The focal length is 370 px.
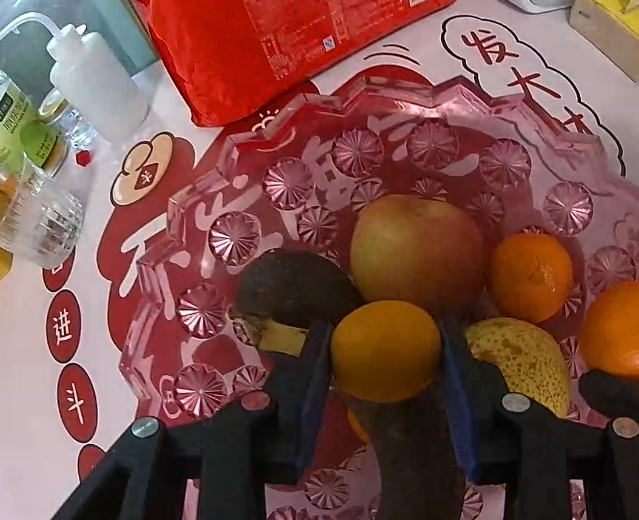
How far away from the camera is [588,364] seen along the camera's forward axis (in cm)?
11.5

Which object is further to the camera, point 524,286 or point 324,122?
point 324,122

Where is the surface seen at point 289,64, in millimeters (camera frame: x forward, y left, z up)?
(262, 28, 150)

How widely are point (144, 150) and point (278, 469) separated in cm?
32.1

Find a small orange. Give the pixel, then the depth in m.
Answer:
[385, 349], 0.103 m

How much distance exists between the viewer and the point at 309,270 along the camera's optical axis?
0.167 m

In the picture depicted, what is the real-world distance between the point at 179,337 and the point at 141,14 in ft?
0.691

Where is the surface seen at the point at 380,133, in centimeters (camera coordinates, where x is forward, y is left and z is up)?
(19.8, -3.3, 7.1)

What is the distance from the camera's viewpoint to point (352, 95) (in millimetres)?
188

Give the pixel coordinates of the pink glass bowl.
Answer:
(285,141)

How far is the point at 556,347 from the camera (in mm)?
136

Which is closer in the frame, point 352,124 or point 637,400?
point 637,400

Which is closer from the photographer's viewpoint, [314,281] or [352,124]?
[314,281]

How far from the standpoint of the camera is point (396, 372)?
103mm

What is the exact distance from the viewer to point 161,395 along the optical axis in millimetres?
162

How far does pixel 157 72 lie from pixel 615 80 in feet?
1.555

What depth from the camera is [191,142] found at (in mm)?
298

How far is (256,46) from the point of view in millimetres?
234

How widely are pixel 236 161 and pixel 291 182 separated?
0.034m
